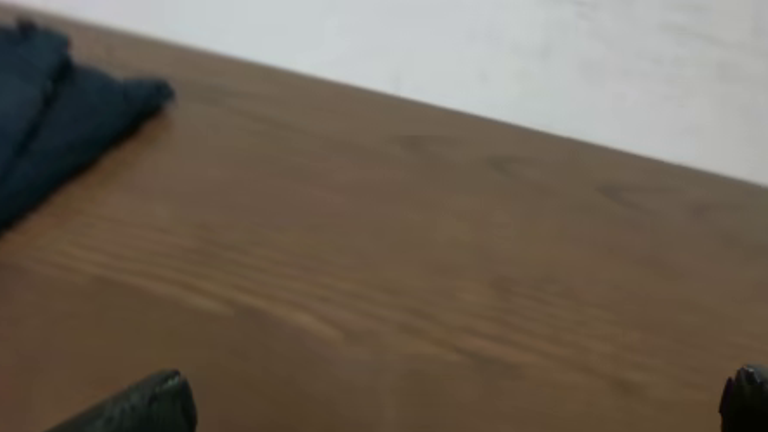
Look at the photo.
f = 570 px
How far in the gripper's pointing direction does the cloth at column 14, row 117 lie beyond the fingertips? Use a full sentence. Answer: Depth-wise, along the approach, the cloth lies in front of the fingers by 10.3 in.
Lateral offset, tool tip to the cloth? Use a full sentence. Answer: The sideways correction needed to align the end effector with the cloth is 10.9 in to the left.
